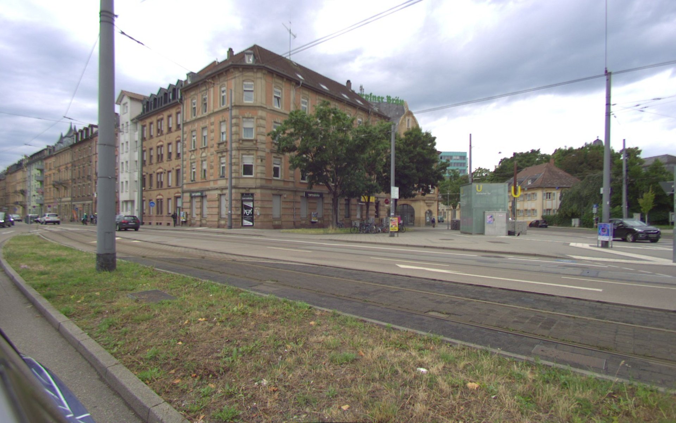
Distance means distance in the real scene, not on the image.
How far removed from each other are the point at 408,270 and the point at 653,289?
207 inches

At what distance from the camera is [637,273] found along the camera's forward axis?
397 inches

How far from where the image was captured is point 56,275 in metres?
8.16

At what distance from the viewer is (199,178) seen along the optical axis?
38.2 meters

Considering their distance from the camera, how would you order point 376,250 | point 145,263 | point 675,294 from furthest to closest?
point 376,250 > point 145,263 > point 675,294

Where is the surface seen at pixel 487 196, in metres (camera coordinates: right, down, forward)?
(12.49, -1.11, 28.30)

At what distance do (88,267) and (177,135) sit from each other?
3594 centimetres

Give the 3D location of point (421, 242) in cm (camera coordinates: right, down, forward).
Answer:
(503, 177, 1982)

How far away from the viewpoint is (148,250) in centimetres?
1500

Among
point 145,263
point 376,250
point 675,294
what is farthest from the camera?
point 376,250

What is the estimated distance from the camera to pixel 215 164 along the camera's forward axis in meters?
35.9

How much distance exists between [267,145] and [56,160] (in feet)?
231

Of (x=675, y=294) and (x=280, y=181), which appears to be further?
(x=280, y=181)

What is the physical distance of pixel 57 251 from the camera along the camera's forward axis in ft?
43.0

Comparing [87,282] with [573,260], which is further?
[573,260]

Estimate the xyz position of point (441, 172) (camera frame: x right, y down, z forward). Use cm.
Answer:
(1314, -443, 4244)

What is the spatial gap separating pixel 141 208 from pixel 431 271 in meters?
46.1

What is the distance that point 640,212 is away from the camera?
5154 centimetres

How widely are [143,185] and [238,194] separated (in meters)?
22.3

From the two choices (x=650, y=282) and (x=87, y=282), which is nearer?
(x=87, y=282)

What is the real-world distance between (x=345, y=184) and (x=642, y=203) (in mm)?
38085

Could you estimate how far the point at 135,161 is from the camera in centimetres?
4979

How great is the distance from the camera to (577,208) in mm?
57603
